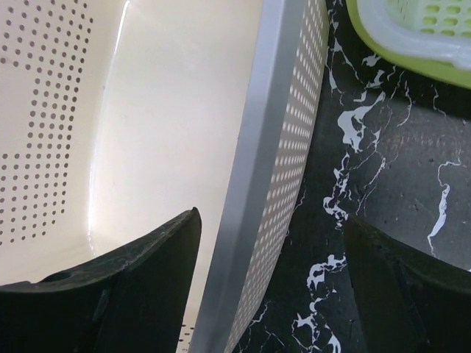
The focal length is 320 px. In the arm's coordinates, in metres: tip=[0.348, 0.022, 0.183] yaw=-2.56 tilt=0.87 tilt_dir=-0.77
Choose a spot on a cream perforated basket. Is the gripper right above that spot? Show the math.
Cream perforated basket: at (123, 86)
Where the gripper would land: (270, 219)
Error right in the image ≈ -0.217 m
Error up in the image ≈ 0.118 m
Image right, in the arm's axes = (cos(yaw), sin(yaw)) = (cos(-2.56), sin(-2.56)) = (-0.836, -0.549)
Image up, in the arm's axes = (-sin(yaw), cos(yaw)) = (0.549, -0.836)
Move = error right · image right + error up · image up = -0.217 · (-0.836, -0.549) + 0.118 · (0.549, -0.836) = (0.246, 0.020) m
Target = tip + move = (0.348, 0.022) + (0.246, 0.020) = (0.594, 0.042) m
Distance to move = √(0.246² + 0.020²) = 0.247 m
Lined up (within 0.02 m)? 0.247 ≥ 0.02, so no
